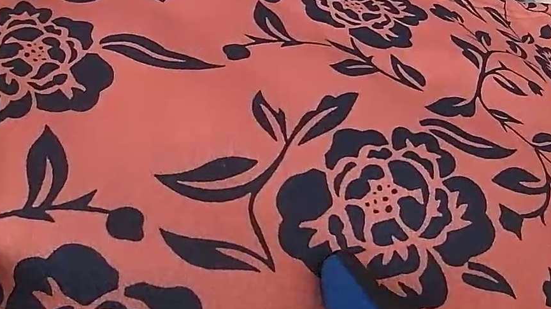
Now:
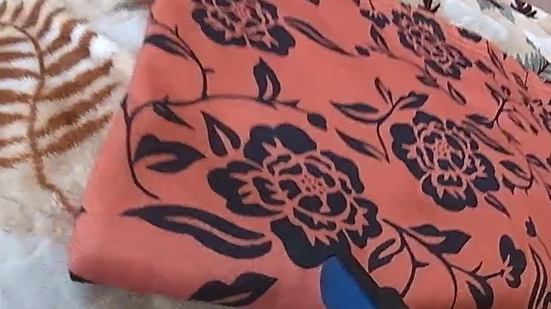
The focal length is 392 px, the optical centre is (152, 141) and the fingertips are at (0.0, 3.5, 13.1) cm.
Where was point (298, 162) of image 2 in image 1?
out of view
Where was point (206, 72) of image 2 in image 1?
out of view
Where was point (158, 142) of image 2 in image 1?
out of view
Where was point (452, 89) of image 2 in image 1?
[400, 67]
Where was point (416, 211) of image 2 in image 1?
out of view
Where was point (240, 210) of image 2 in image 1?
out of view
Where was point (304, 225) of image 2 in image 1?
out of view
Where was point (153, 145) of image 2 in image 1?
out of view
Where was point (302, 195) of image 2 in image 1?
out of view
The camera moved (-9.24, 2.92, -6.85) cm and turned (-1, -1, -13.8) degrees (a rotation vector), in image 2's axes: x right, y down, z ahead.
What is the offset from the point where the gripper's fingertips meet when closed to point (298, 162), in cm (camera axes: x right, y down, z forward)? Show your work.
In image 1: out of view, so can't triangulate
Depth ~ 16.2 cm
Right of the camera ~ 6.4 cm
Down from the camera ~ 0.9 cm
Offset = (right, down, depth) - fingertips = (6.4, 0.9, 16.2) - (0.0, 3.5, 13.1) = (6.4, -2.6, 3.1) cm
Between the fingers? no
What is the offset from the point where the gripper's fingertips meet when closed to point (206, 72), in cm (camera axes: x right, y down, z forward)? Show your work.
In image 1: out of view, so can't triangulate
Depth ~ 18.6 cm
Right of the camera = (x - centre x) * depth / focal length = (206 - 152) * 18.6 / 392 = 2.6 cm
Down from the camera = (y - centre y) * depth / focal length = (72 - 141) * 18.6 / 392 = -3.3 cm
Offset = (right, down, depth) - fingertips = (2.6, -3.3, 18.6) - (0.0, 3.5, 13.1) = (2.6, -6.8, 5.5) cm
Between the fingers? no
